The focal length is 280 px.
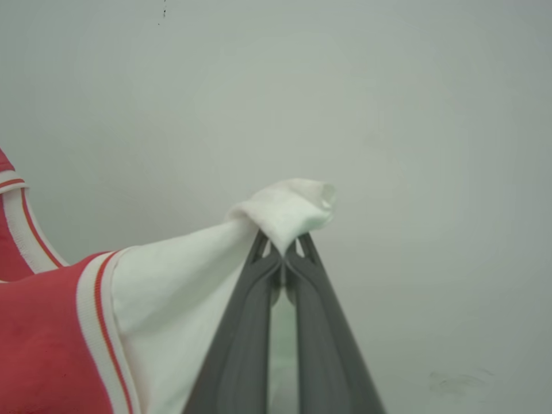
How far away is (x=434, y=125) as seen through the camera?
0.355m

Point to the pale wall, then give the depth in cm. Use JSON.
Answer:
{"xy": [460, 173], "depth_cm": 36.1}

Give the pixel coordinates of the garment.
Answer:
[1,338]

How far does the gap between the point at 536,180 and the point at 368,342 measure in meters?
0.346

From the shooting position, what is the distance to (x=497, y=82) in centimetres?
32.6

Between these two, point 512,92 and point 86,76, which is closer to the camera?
point 512,92

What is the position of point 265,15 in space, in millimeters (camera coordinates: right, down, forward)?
(-14, -261, 376)

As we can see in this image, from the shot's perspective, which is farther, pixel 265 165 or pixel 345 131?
pixel 265 165

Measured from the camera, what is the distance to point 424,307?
1.408 feet

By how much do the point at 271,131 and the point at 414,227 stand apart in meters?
0.248

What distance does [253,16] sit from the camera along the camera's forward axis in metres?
0.378

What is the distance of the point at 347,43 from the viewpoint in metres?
0.360

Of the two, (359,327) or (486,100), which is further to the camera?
(359,327)

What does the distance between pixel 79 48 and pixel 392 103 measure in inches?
19.91

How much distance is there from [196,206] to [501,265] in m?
0.471

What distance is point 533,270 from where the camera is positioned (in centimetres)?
36.9

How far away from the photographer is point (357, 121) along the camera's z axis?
376mm

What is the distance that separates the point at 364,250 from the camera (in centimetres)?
42.6

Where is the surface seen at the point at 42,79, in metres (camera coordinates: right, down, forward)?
(-0.420, -0.231, 0.494)
